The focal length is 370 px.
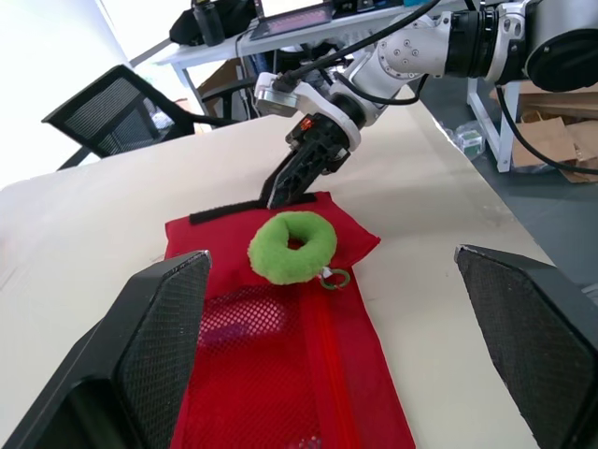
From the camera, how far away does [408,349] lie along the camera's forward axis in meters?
0.262

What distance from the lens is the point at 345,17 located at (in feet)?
3.886

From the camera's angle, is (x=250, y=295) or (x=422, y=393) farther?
(x=250, y=295)

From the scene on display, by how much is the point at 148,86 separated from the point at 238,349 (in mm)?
1076

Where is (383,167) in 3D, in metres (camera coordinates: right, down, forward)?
(0.099, -0.068, 0.436)

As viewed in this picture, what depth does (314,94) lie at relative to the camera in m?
0.342

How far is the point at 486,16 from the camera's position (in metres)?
0.295

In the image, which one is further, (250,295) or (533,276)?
(250,295)

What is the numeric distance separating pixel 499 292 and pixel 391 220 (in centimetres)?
28.8

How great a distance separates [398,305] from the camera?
29.2cm

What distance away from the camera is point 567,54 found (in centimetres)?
26.9

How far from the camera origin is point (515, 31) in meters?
0.288

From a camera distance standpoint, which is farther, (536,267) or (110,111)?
(110,111)

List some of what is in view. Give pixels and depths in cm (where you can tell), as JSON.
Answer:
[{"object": "mesh pocket", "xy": [271, 326]}, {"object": "red zipper", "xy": [328, 373], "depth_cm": 25.1}]

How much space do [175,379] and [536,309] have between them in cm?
7.2

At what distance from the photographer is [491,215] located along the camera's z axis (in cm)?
34.4

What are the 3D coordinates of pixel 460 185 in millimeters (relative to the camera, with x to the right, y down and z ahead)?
(168, -41, 384)

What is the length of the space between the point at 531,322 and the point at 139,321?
2.87 inches
